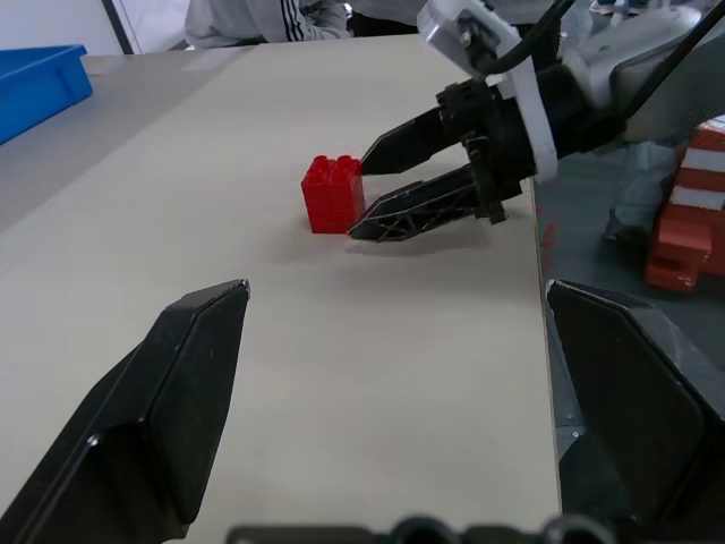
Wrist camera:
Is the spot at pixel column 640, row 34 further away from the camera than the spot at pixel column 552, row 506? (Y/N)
Y.

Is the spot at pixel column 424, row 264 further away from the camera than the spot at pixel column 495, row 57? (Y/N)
Y.

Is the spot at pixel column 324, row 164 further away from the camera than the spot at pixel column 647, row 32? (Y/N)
Y.

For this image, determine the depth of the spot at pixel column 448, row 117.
The spot at pixel column 448, row 117 is at a depth of 23 cm.

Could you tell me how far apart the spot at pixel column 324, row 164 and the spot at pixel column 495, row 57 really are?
In the real scene, the spot at pixel column 324, row 164 and the spot at pixel column 495, row 57 are separated by 12 cm, point to point.

